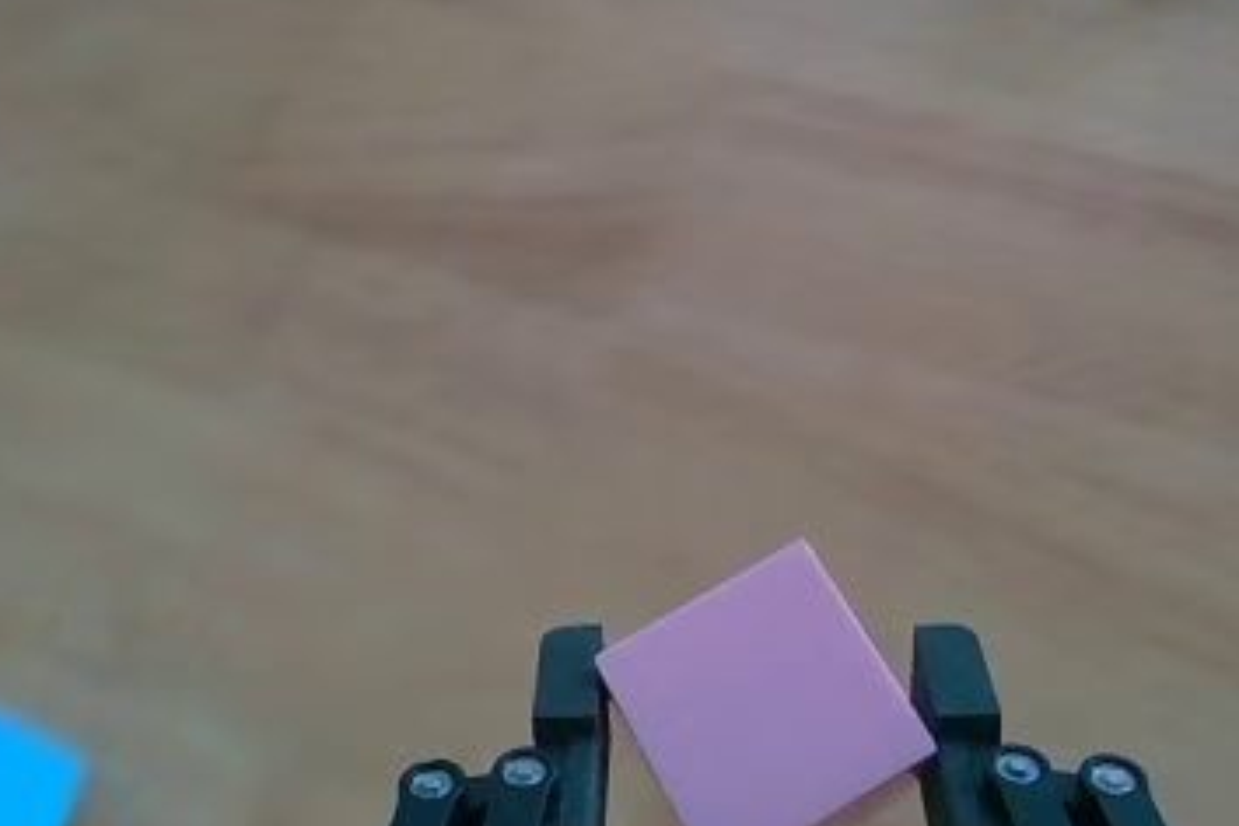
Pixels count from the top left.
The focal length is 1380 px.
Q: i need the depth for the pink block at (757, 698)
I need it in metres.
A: It's roughly 0.16 metres from the lens.
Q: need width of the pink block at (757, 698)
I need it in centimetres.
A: I'd estimate 3 centimetres.
